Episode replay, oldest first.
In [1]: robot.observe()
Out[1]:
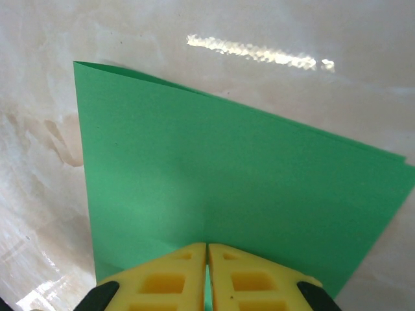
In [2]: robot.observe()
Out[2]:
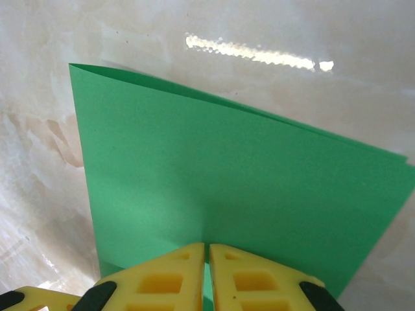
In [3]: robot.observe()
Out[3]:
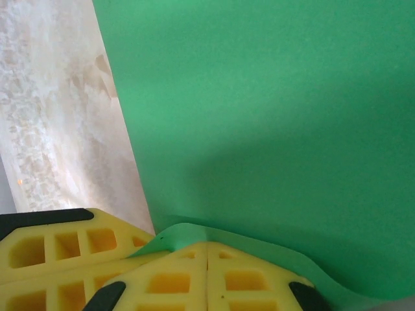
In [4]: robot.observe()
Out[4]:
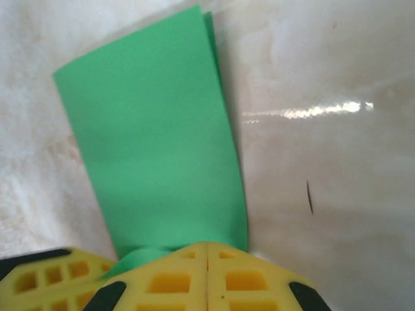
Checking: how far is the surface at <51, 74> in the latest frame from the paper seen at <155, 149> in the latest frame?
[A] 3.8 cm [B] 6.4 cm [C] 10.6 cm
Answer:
[C]
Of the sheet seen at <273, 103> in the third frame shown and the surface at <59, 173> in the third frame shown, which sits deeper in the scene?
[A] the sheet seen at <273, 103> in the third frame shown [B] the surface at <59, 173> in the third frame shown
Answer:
[B]
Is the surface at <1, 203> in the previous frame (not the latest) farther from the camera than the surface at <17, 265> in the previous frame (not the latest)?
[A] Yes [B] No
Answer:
[A]
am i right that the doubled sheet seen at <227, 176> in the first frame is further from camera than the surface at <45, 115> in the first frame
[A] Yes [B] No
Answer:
[B]
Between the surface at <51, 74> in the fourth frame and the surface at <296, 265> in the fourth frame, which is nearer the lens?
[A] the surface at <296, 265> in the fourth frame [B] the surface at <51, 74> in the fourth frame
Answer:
[A]
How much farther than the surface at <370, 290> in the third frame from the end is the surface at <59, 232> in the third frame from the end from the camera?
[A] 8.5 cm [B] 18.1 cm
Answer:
[A]
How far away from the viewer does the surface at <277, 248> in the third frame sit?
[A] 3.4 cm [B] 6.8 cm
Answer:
[B]
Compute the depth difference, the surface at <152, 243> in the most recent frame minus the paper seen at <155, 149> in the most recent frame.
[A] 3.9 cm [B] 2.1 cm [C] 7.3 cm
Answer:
[B]
